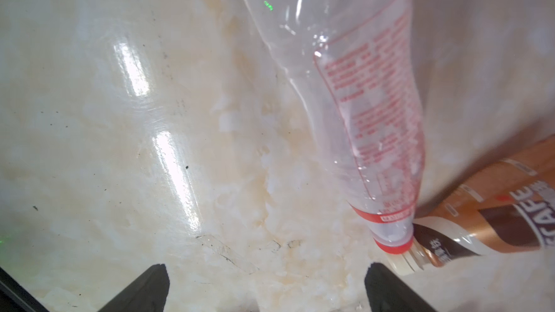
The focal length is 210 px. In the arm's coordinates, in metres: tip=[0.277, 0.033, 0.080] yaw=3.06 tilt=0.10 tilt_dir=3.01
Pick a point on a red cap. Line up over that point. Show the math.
Red cap: at (401, 249)
Where the gripper would land: (252, 181)
Error right in the image ≈ 0.113 m
Error up in the image ≈ -0.048 m
Image right, in the arm's axes = (cos(yaw), sin(yaw)) = (cos(3.06), sin(3.06)) = (-0.997, 0.082)
Image up, in the arm's axes = (-sin(yaw), cos(yaw)) = (-0.082, -0.997)
Move = error right × image right + error up × image up = 0.113 × (-0.997, 0.082) + (-0.048) × (-0.082, -0.997) = (-0.109, 0.057) m
Target = tip + move = (0.277, 0.033) + (-0.109, 0.057) = (0.168, 0.090) m
Length of the move = √((-0.109)² + 0.057²) = 0.123 m
Lined up before moving (within 0.02 m)? 0.123 ≥ 0.02, so no
